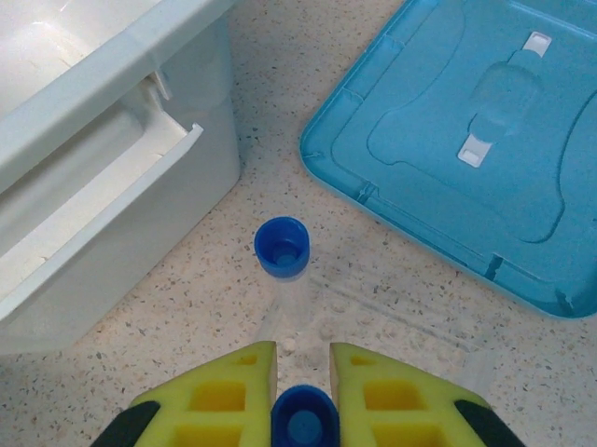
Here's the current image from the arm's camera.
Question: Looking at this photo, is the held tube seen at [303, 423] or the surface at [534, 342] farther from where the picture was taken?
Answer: The surface at [534, 342]

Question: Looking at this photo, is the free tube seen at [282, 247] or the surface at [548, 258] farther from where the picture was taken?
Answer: The surface at [548, 258]

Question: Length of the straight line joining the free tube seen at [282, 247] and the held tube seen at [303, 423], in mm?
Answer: 44 millimeters

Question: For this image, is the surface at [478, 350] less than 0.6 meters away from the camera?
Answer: Yes

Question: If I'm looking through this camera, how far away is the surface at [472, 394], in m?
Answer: 0.064 meters

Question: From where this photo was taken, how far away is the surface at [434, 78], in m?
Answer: 0.320 meters

